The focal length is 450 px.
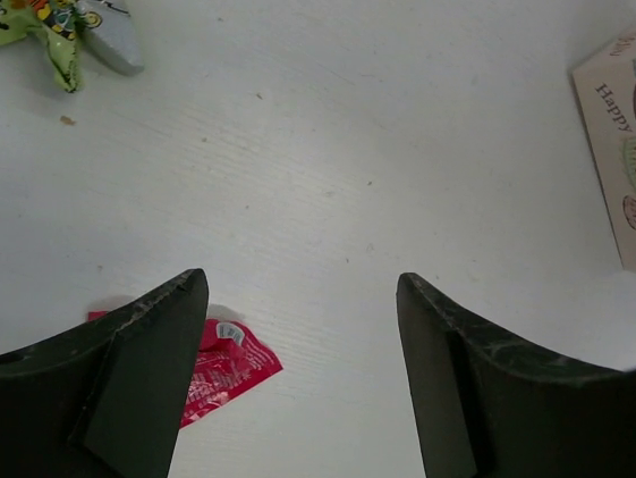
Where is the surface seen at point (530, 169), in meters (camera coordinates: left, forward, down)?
(-0.177, 0.369, -0.058)

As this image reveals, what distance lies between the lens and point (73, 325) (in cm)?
24.2

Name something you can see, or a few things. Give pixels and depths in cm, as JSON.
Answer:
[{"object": "green packet", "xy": [41, 6], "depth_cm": 18.9}]

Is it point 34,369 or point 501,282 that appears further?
point 501,282

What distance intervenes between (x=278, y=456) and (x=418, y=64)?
0.29 meters

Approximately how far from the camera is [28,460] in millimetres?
63

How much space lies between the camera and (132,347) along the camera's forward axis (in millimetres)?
92

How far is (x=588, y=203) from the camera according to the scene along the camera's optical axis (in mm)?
405

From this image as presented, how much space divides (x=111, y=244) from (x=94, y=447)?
0.614 ft

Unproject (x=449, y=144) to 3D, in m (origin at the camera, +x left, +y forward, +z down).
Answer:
(-0.098, 0.332, -0.070)

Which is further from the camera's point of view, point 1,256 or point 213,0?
point 213,0

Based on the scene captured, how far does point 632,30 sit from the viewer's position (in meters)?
0.38

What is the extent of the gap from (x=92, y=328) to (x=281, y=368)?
21.0cm

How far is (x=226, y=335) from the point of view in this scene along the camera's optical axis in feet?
0.84

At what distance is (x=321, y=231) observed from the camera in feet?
0.97

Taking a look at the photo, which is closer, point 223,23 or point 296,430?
point 223,23

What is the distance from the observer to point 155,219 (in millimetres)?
253

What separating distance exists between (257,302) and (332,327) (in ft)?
0.19
